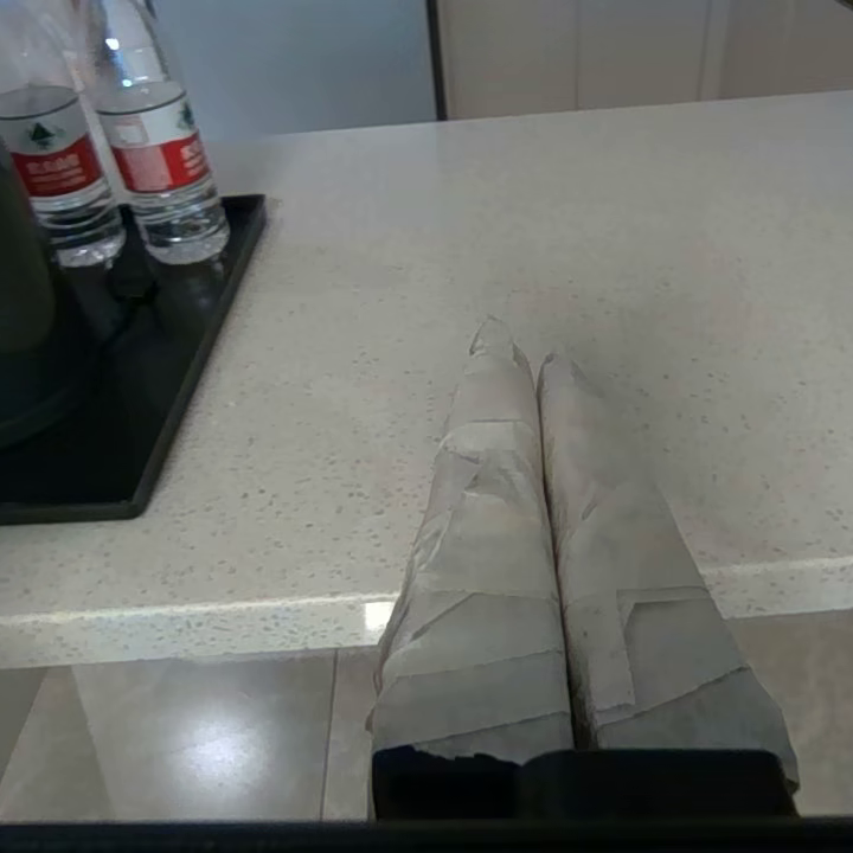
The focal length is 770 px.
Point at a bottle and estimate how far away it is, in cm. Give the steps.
Pixel: (135, 93)
Edges: (107, 145), (191, 113)
Span in pixels = √((191 - 107)² + (145 - 113)²) = 90 px
Real span ≈ 6.2 cm
Distance from the camera = focal length · real span / span in pixels = 770 · 6.2 / 90 = 53.0 cm
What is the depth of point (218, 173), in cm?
71.7
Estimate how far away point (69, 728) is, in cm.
125.6
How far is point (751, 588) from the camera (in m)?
0.357
